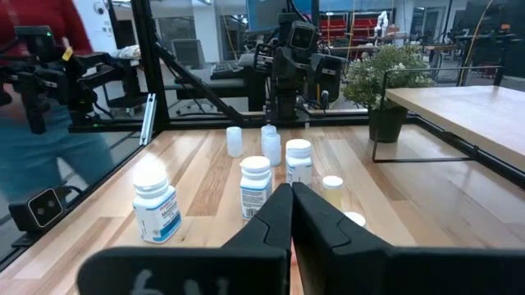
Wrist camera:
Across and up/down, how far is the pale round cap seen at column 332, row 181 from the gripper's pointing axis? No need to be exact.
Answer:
The alignment correction needed for the pale round cap seen at column 332, row 181 in the end effector's frame is 3 inches to the right and 4 inches down.
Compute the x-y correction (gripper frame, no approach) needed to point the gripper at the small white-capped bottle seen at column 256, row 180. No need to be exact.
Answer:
To line the gripper up with the small white-capped bottle seen at column 256, row 180 in its own frame, it should move 1 inch to the left and 4 inches down.
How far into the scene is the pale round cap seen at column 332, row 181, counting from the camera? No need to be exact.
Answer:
From the lens, the pale round cap seen at column 332, row 181 is about 14 inches away.
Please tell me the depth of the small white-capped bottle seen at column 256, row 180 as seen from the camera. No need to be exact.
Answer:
The distance from the camera to the small white-capped bottle seen at column 256, row 180 comes out to 14 inches.
